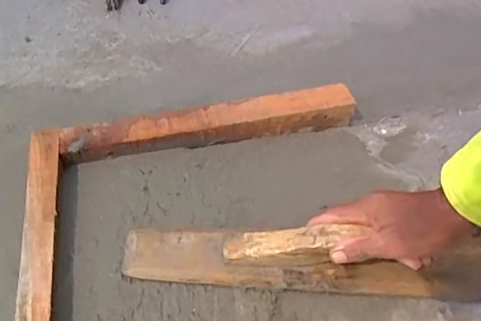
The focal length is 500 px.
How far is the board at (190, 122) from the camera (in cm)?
66.6
